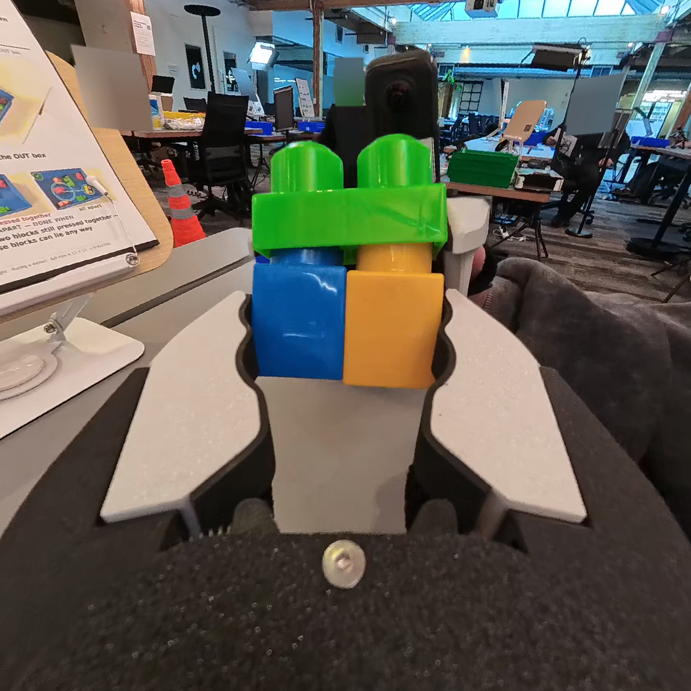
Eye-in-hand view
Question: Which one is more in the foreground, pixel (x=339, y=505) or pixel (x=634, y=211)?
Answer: pixel (x=339, y=505)

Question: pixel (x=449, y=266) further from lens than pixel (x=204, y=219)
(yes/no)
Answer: no

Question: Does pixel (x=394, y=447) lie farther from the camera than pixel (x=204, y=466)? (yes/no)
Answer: yes

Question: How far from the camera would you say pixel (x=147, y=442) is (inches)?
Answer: 2.9 inches

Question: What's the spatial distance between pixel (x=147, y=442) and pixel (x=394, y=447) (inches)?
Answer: 11.7 inches

